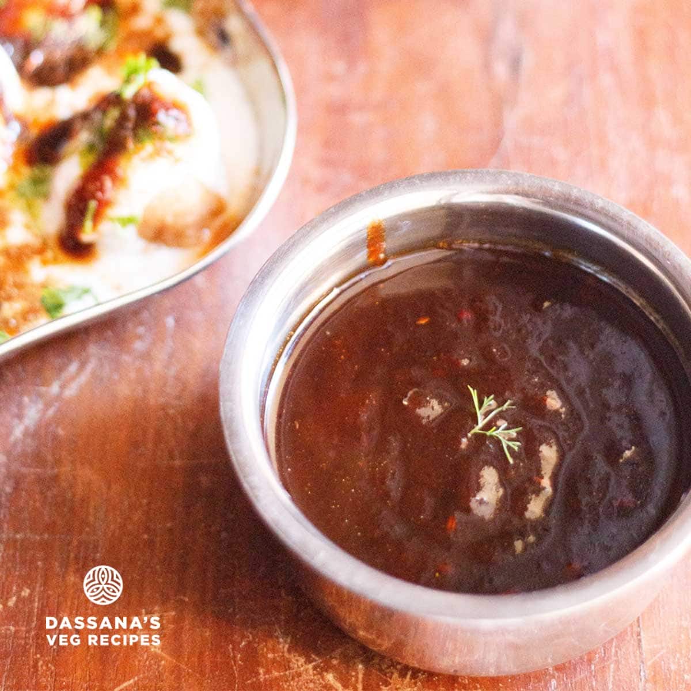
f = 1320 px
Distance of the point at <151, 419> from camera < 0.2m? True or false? false
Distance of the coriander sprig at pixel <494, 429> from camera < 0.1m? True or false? false
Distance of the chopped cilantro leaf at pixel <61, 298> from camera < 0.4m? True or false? true
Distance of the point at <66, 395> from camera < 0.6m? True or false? true
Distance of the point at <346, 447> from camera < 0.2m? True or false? false
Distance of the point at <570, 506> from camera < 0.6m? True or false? true
